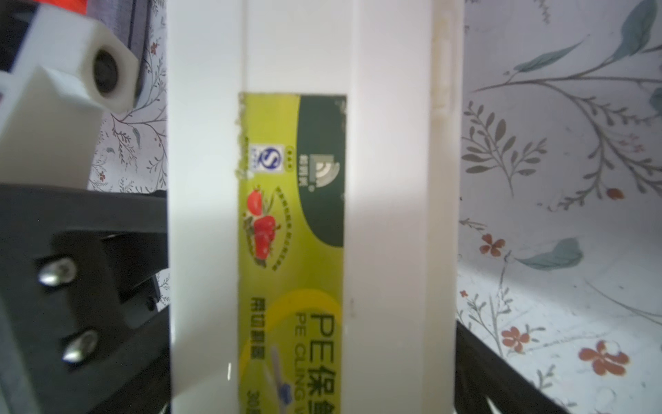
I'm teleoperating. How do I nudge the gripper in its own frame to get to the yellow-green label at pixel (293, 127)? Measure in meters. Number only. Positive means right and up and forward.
[-0.009, 0.078, -0.002]
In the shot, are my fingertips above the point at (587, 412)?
yes
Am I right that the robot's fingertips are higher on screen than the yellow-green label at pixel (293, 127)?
no
